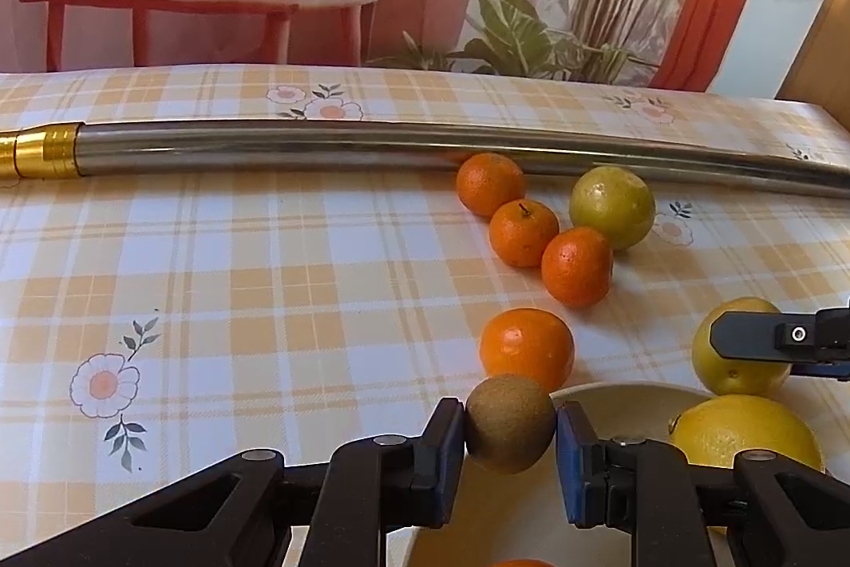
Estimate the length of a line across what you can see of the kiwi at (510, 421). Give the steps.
True size ≈ 2.3 cm
Endpoints: (510, 374), (510, 473)
Size in pixels = 473 − 374 = 99 px
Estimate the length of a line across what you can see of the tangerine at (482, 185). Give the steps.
True size ≈ 3.6 cm
Endpoints: (460, 200), (516, 164)
Size in pixels = √((516 − 460)² + (200 − 164)²) = 67 px
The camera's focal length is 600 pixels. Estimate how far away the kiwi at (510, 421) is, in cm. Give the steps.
Depth = focal length × true size ÷ size in pixels = 600 × 2.3 ÷ 99 = 13.9 cm
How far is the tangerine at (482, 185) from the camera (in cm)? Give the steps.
Depth = focal length × true size ÷ size in pixels = 600 × 3.6 ÷ 67 = 32.2 cm
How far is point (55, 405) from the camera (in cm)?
17.9
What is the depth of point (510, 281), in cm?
29.5
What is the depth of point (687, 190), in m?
0.404
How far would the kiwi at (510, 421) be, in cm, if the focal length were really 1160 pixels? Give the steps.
Depth = focal length × true size ÷ size in pixels = 1160 × 2.3 ÷ 99 = 26.9 cm
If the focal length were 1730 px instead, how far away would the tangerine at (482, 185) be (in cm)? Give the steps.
Depth = focal length × true size ÷ size in pixels = 1730 × 3.6 ÷ 67 = 93.0 cm
